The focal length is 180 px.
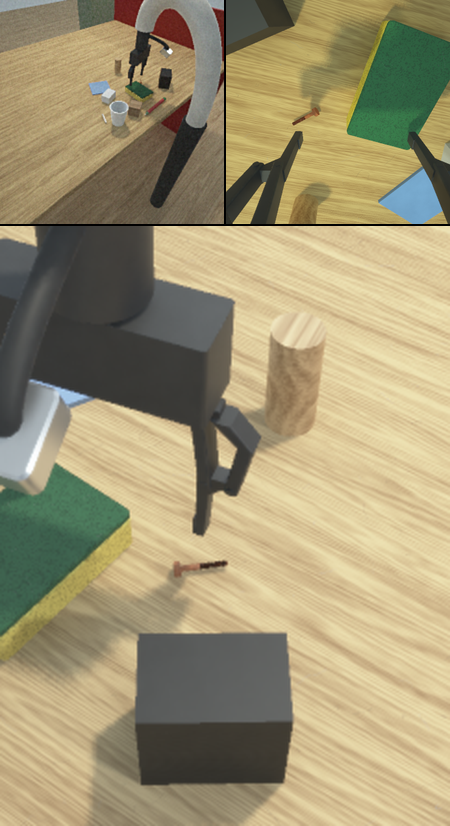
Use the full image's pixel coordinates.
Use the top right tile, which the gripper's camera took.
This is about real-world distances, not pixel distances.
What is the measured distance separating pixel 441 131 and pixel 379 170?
0.09 metres

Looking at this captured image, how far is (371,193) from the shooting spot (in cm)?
26.8

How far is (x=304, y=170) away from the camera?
0.819 ft

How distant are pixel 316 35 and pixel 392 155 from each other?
170 mm

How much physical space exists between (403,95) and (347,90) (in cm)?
6.0

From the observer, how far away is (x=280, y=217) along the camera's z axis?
0.29 metres

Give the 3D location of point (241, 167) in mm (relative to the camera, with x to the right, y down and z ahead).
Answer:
(-125, 72, 249)

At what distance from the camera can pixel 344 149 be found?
0.23m

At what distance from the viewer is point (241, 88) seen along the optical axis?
7.93 inches

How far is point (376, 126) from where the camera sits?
0.18 m

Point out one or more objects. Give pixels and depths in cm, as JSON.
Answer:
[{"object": "sponge", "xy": [401, 84], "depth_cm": 16.3}, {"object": "bolt", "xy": [307, 116], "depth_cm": 20.7}, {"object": "tile", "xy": [413, 199], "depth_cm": 26.6}, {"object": "block", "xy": [235, 22], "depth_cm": 11.2}]

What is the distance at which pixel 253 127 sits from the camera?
0.22m

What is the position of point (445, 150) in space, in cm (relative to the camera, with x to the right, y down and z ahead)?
(13.7, 5.0, 22.8)

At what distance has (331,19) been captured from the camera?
0.560 feet

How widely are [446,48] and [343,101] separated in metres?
0.11
